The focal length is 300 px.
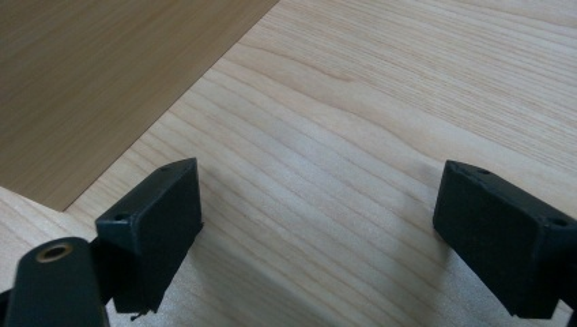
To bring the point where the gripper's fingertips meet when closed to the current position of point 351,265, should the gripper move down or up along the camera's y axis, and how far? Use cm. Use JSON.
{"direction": "down", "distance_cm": 2.9}

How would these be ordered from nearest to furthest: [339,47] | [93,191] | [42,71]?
[42,71], [93,191], [339,47]

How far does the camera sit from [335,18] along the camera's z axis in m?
0.16

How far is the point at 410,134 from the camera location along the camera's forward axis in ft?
0.42

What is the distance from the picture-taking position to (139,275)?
6.3 cm

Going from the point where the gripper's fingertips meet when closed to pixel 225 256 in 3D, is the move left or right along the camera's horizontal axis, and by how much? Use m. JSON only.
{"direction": "left", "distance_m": 0.031}

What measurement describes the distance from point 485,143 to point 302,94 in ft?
0.26

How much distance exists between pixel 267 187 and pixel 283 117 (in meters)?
0.03

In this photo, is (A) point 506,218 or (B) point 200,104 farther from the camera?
(B) point 200,104

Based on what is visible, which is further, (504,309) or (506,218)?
(504,309)

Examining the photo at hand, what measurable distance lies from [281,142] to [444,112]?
7.4 cm

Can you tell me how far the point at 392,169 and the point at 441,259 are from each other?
3.7 cm

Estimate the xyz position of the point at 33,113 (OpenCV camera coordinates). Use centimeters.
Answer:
(-8.3, -1.6, 9.5)

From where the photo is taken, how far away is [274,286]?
0.10 metres

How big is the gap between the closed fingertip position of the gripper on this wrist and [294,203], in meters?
0.01

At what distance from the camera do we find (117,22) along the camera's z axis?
0.10 metres

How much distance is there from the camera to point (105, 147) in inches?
4.80

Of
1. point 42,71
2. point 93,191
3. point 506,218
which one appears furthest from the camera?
point 93,191

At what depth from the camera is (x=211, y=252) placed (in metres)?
0.11

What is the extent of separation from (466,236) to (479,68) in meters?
0.10

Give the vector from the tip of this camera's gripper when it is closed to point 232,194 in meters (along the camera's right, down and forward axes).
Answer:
(-0.031, 0.006, 0.005)

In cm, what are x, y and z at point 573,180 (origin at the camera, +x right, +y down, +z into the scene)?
(11.0, 0.7, 11.3)

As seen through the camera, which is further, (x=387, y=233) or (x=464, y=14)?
(x=464, y=14)

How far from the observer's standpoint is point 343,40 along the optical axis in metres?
0.15

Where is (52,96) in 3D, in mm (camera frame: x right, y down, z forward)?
(-78, -22, 97)

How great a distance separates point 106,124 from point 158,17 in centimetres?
4.7

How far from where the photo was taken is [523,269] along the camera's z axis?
0.206 ft
